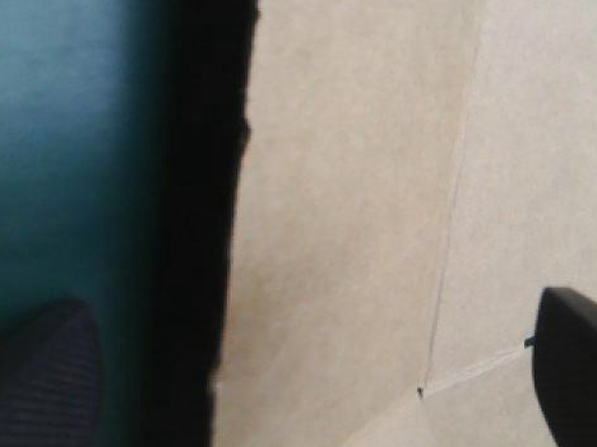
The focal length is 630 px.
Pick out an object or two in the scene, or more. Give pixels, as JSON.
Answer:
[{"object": "box", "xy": [417, 156]}]

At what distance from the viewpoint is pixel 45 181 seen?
0.110 meters

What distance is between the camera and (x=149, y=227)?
127 mm

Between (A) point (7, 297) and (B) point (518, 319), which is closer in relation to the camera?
(A) point (7, 297)

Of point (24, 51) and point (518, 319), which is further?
point (518, 319)

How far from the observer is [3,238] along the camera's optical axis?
109mm

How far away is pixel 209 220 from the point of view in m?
0.134

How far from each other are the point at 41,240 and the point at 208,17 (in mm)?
52

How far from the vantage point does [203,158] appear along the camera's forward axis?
12.9cm

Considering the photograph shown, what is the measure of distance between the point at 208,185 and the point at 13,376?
0.053 metres

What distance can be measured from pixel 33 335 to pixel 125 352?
3.2cm

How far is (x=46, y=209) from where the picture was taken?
0.368ft

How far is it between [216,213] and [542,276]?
0.516 ft

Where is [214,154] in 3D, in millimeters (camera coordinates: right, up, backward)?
(-17, 14, -130)

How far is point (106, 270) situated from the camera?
0.124 meters

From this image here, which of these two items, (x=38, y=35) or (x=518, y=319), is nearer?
(x=38, y=35)

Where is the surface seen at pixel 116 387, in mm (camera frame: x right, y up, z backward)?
(-37, -34, -134)

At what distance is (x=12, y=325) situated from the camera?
11.5cm
